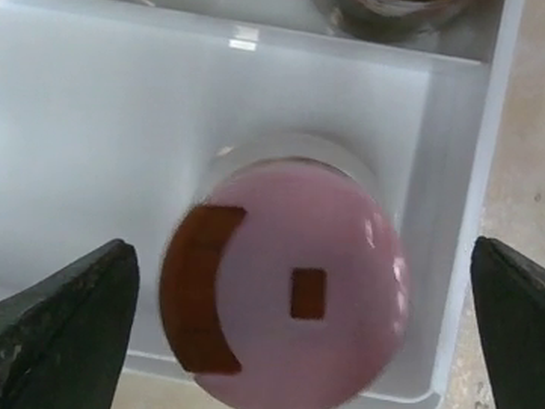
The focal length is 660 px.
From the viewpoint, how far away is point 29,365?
0.10 metres

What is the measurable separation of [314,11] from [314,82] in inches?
0.95

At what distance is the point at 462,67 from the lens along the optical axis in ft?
0.67

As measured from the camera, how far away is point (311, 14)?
0.720 feet

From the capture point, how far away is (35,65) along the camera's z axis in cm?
23.0

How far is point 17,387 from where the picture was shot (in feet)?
0.31

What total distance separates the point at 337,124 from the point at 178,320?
118 millimetres

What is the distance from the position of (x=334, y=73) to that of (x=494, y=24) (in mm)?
59

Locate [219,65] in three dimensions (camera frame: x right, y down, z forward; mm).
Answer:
(-18, -48, 226)

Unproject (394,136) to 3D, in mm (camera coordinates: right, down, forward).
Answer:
(43, -24, 224)

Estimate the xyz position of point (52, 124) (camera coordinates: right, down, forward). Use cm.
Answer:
(-7.6, -2.8, 23.2)

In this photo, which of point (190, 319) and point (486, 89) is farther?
point (486, 89)

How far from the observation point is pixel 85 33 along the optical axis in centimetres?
22.8

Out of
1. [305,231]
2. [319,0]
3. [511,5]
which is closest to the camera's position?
[305,231]

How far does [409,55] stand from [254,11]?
0.183ft

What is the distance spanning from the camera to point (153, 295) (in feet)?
0.78

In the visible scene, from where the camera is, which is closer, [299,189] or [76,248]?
[299,189]

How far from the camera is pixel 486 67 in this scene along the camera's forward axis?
18.6cm

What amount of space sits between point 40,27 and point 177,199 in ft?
0.25

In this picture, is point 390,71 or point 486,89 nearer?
point 486,89

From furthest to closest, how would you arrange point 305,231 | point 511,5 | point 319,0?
1. point 319,0
2. point 511,5
3. point 305,231

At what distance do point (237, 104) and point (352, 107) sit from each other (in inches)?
1.57

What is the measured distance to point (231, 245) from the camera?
0.402 ft
